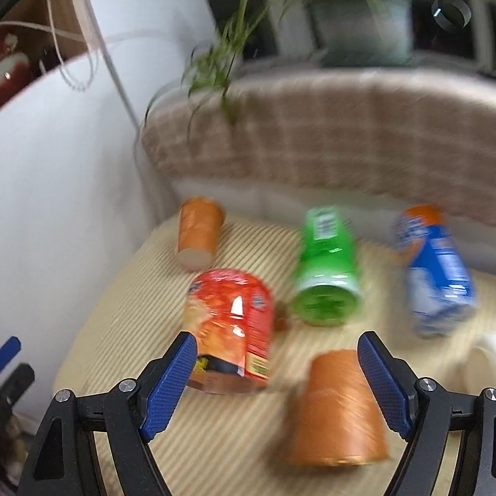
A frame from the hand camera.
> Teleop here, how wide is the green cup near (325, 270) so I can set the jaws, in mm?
56 millimetres.
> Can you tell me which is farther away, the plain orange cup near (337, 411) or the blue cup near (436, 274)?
The blue cup.
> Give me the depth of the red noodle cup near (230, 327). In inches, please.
7.1 inches.
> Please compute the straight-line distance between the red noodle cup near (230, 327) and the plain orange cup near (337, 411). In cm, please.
9.8 centimetres.
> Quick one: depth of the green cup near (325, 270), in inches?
7.9 inches.
